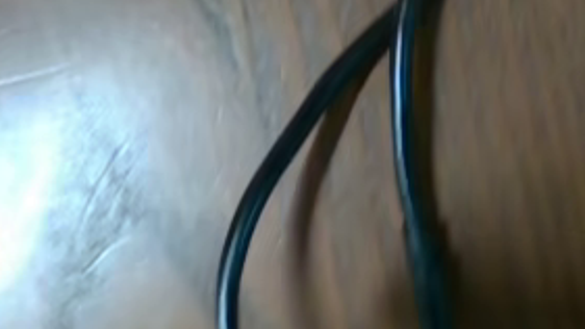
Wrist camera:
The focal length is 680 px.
How distant is the spot at (565, 248) from the spot at (198, 305)? I need it in cm. Say it as you would aloud.
Answer: Eight centimetres
What is the depth value of the spot at (346, 113)? I need it in cm. Say it as you would aloud.
Answer: Fourteen centimetres
Find the distance between the spot at (346, 113) and the spot at (465, 55). I need it in cm. Say it as you would aloud.
Answer: Three centimetres
The spot at (32, 263) is how far from the camera? I need it in cm. Say it as you would aloud.
Answer: Sixteen centimetres
depth of the spot at (513, 150)
I need it in cm. Say it as you would aloud.
Answer: Fourteen centimetres
How far is the spot at (486, 103) from me, looking through this camera? I need it in cm. Say it as you would aloud.
Answer: Fourteen centimetres
Say the depth of the spot at (198, 305). I need it in cm. Say it as you would aloud.
Answer: Fifteen centimetres
